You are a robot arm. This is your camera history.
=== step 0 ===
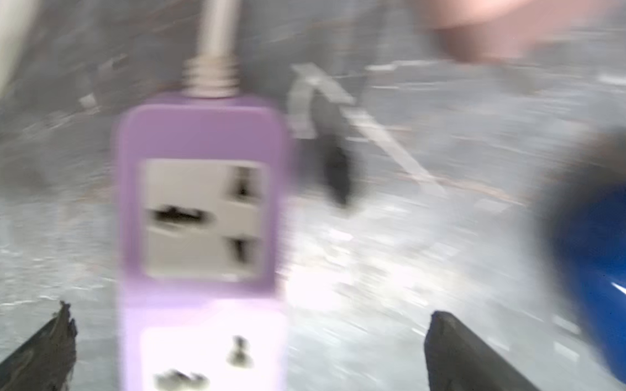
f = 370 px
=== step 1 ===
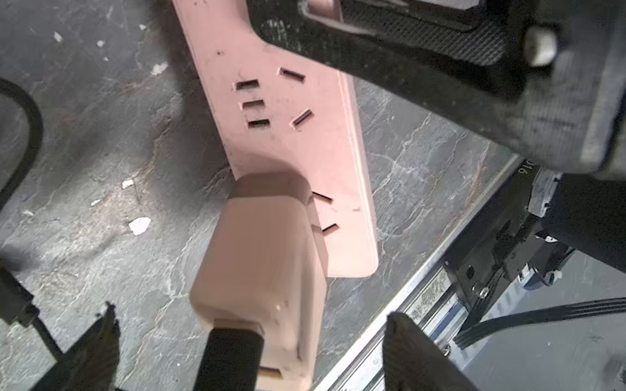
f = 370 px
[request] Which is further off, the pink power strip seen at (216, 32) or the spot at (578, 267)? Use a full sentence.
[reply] Of the pink power strip seen at (216, 32) and the spot at (578, 267), the one sitting further away is the spot at (578, 267).
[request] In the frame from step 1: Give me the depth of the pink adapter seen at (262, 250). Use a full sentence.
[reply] From the lens, the pink adapter seen at (262, 250) is about 0.103 metres away.
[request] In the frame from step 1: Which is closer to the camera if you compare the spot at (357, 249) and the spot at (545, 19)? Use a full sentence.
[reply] Measured from the camera, the closer of the spot at (357, 249) and the spot at (545, 19) is the spot at (545, 19).
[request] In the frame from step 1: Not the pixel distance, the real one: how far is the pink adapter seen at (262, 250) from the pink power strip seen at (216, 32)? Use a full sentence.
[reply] A string stretched from the pink adapter seen at (262, 250) to the pink power strip seen at (216, 32) would measure 0.058 metres.
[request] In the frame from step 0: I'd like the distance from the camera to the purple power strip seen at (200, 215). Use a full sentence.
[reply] The depth of the purple power strip seen at (200, 215) is 0.109 metres.
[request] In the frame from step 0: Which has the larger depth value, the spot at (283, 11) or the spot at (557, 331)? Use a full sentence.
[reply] Between the spot at (557, 331) and the spot at (283, 11), the one that lies farther from the camera is the spot at (557, 331).
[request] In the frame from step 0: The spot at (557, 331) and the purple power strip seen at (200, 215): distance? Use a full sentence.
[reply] The spot at (557, 331) and the purple power strip seen at (200, 215) are 0.159 metres apart.
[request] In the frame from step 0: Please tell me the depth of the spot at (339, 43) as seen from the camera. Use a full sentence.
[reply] The spot at (339, 43) appears at a camera distance of 0.127 metres.
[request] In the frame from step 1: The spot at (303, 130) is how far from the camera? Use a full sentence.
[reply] The camera is separated from the spot at (303, 130) by 0.113 metres.
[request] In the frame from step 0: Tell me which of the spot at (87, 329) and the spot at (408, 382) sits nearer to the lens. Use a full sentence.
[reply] Out of the spot at (87, 329) and the spot at (408, 382), closest to the camera is the spot at (87, 329).
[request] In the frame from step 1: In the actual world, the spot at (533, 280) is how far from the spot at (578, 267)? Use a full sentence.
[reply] The actual distance between the spot at (533, 280) and the spot at (578, 267) is close to 0.076 metres.
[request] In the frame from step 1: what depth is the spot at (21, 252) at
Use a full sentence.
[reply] The camera is separated from the spot at (21, 252) by 0.112 metres.
